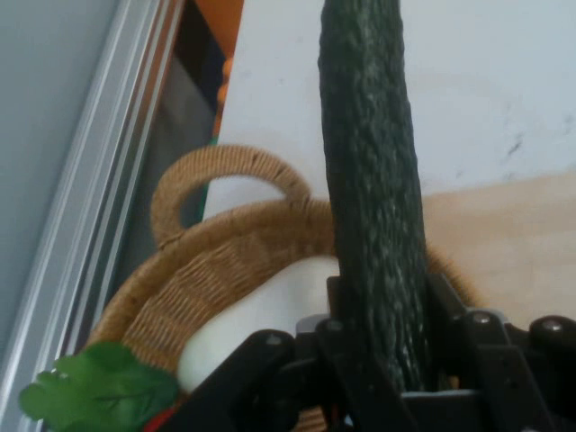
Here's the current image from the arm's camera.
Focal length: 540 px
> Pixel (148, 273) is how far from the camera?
37.8 cm.
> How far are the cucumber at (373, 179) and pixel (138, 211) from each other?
47.0 cm.
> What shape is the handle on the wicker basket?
A curved loop
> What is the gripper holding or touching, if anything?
A long dark green cucumber
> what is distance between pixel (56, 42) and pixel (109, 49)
6.1 cm.
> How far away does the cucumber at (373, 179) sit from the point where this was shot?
15.6 cm.
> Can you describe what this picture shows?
A black gripper holds a dark green cucumber above a wicker basket that contains a smooth white object and something green and leafy, next to a white and light brown surface.
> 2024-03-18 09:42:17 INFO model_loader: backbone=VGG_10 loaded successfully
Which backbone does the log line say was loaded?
The log line says the backbone loaded was VGG_10.
